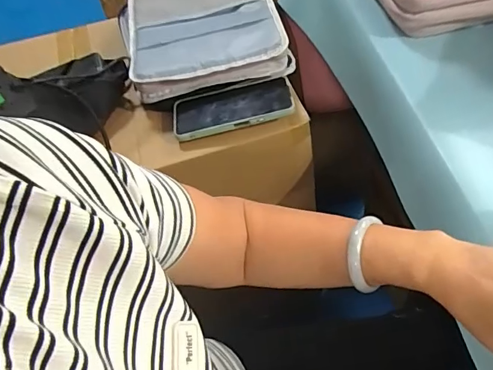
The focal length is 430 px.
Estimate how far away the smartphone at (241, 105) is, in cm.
58.6
